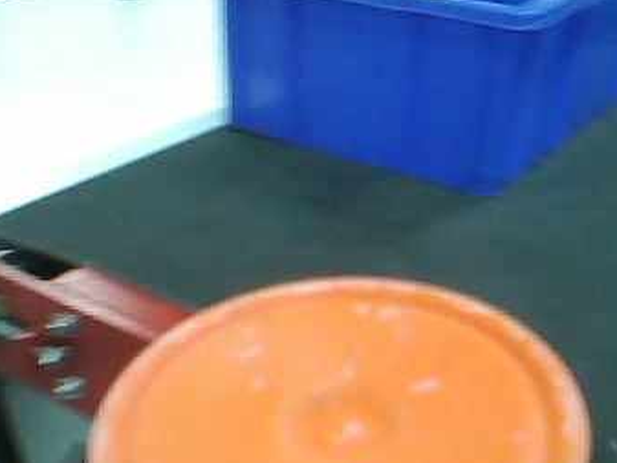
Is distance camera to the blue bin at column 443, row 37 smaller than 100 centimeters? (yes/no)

yes

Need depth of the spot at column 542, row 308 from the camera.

66.3 centimeters

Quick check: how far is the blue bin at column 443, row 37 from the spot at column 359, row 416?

74.8 centimeters

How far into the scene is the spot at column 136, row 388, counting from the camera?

8.7 centimeters

